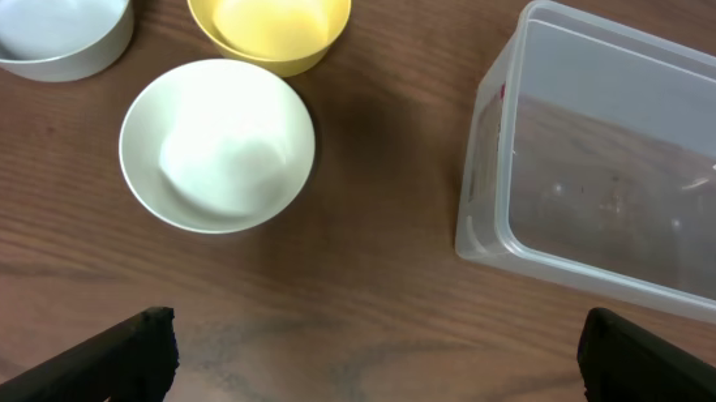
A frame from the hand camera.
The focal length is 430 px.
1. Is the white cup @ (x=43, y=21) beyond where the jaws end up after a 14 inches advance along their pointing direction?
No.
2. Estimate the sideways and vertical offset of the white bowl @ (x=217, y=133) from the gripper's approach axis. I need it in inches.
4.5 inches left and 1.4 inches down.
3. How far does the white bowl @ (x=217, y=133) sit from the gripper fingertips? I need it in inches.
About 10.1 inches.
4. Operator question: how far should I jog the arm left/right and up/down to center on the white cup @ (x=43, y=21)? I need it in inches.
9.7 inches left and 1.6 inches up.
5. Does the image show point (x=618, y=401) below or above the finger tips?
Below.
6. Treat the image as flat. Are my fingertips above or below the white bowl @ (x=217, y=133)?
Below.
